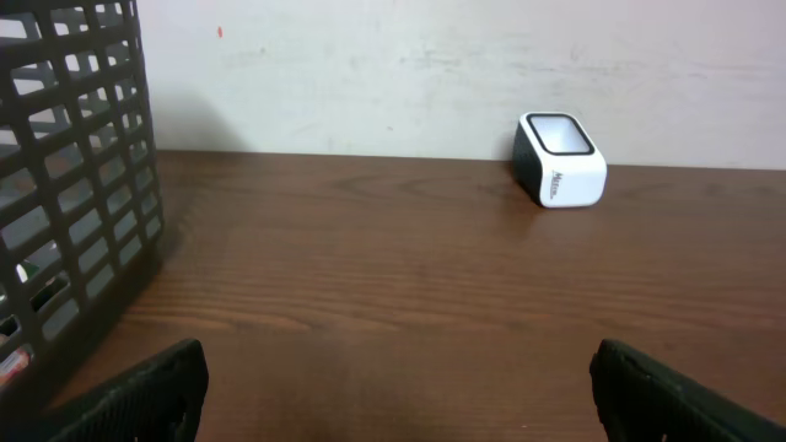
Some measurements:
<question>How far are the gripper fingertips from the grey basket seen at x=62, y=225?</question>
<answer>~24 cm</answer>
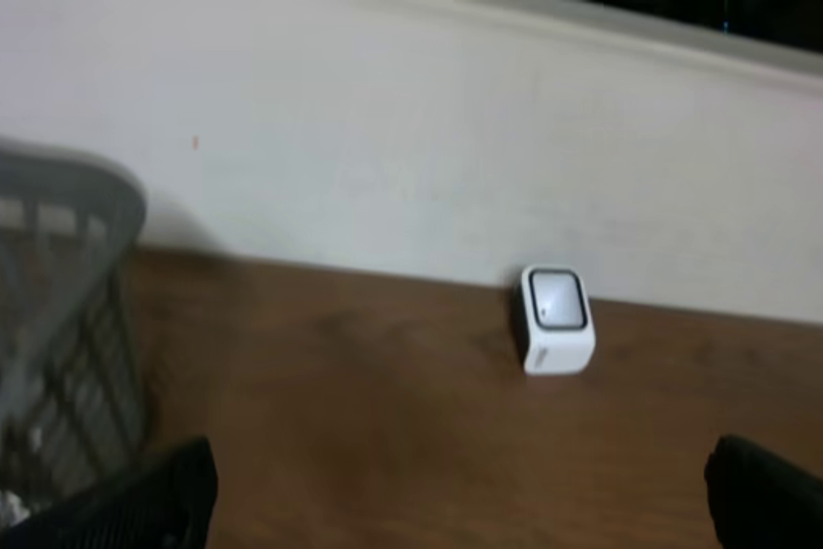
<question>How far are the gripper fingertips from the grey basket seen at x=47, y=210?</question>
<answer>~41 cm</answer>
